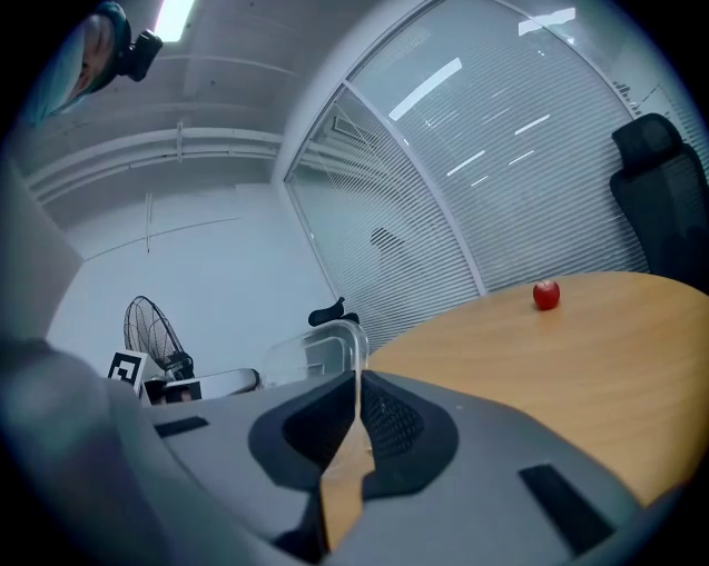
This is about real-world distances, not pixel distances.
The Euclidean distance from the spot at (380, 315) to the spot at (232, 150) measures 86.5 inches.
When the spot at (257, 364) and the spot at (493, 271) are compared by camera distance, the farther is the spot at (257, 364).
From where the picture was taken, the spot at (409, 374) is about 17.1 inches away.
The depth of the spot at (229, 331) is 46.8 inches.
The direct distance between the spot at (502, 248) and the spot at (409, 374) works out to 27.7 inches.
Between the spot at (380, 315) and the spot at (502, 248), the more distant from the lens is the spot at (380, 315).
